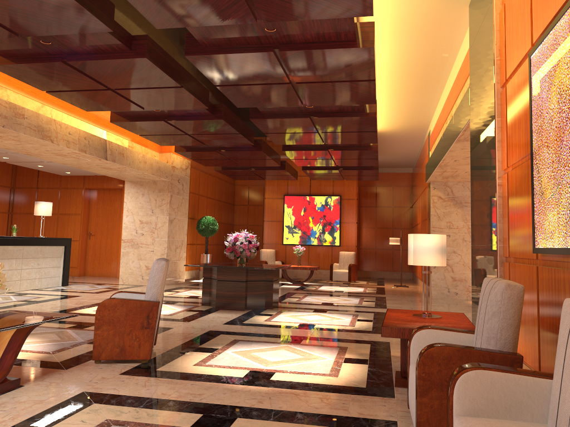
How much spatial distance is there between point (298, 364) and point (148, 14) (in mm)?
3635

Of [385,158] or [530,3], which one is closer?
[530,3]

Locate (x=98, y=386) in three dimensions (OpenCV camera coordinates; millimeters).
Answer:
(-1452, 1502, 3835)

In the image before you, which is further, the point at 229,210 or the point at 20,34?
the point at 229,210

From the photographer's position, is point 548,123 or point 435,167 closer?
point 548,123

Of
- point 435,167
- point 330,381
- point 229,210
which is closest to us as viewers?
point 330,381

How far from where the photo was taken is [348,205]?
55.1ft

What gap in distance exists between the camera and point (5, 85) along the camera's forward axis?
25.5ft

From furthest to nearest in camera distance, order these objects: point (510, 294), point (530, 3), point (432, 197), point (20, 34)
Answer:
point (432, 197) > point (20, 34) > point (530, 3) > point (510, 294)

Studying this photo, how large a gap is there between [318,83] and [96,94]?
335cm

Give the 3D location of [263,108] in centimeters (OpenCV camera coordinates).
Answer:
(-35, -142, 815)

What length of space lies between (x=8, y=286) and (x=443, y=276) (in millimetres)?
9457

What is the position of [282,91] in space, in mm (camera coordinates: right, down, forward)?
(-35, -1438, 6922)

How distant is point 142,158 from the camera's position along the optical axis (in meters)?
11.5

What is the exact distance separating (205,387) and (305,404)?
0.85 metres

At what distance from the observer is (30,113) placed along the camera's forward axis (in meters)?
7.84

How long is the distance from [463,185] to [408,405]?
9063mm

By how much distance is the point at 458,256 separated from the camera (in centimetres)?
1149

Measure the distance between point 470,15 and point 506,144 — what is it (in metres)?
2.35

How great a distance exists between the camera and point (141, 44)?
583 cm

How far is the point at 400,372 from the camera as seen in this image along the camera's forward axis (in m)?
4.37

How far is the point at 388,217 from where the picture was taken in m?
18.6

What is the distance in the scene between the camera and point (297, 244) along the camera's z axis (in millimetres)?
16920
